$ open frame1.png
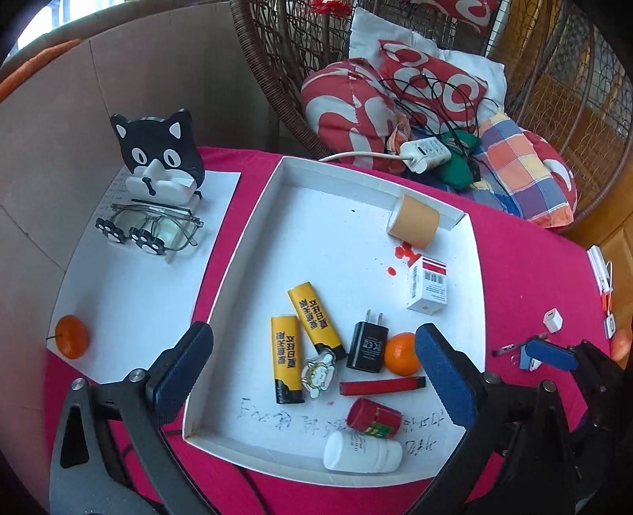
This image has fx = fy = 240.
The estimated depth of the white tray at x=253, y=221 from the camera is 22.5 cm.
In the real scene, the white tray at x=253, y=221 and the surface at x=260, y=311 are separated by 8.5 cm, point to point.
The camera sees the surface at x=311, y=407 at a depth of 18.2 cm.
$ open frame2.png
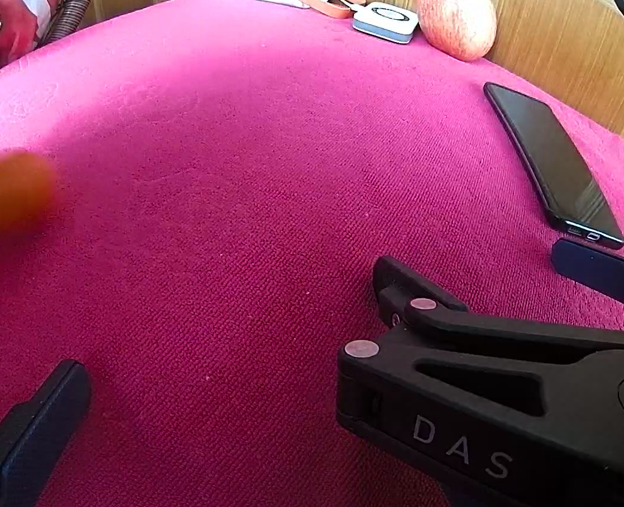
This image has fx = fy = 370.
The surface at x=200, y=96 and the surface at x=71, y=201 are 10.6 cm apart.
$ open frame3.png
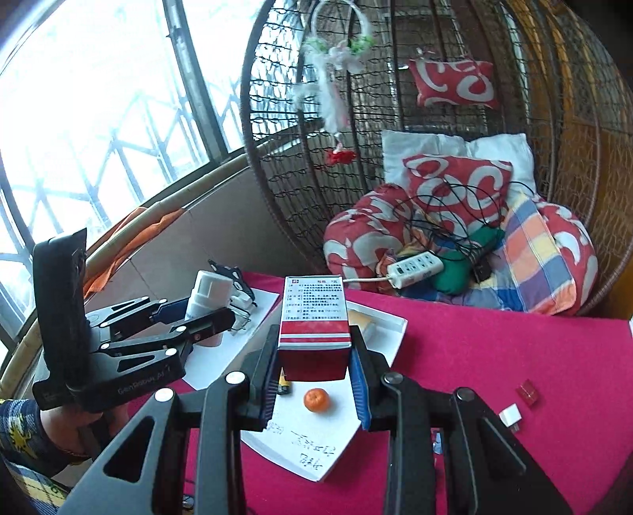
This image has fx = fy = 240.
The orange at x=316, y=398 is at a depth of 33.2 cm.
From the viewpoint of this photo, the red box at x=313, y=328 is 10.3 cm away.
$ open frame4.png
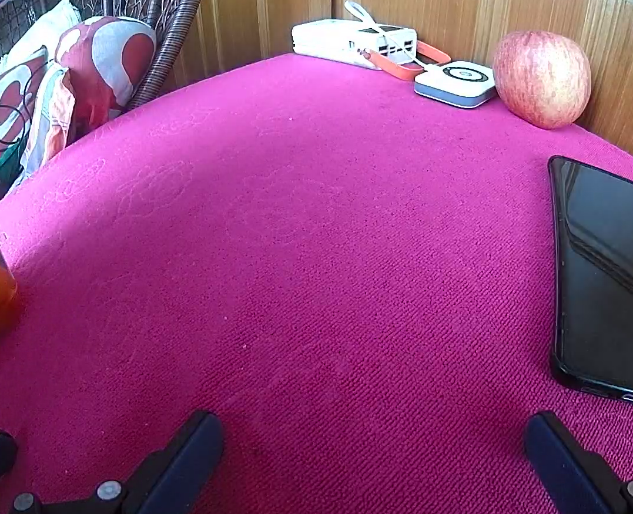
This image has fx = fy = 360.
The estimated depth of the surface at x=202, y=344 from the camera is 13.7 cm.
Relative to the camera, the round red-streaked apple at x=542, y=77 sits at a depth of 20.1 cm.
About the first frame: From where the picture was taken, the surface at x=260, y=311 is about 21.8 cm away.
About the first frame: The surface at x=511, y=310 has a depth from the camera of 25.6 cm.
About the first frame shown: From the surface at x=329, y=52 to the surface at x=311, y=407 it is 73.5 cm.
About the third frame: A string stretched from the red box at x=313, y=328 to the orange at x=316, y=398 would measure 28.7 cm.
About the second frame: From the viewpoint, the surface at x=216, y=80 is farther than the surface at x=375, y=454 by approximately 12.0 cm.
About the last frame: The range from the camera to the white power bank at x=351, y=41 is 34.1 cm.
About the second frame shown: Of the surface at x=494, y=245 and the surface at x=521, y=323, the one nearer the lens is the surface at x=521, y=323.
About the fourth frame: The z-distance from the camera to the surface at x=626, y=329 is 10.3 cm.
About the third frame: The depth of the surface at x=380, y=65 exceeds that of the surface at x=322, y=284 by 48.7 cm.
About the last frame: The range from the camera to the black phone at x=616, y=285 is 11.8 cm.
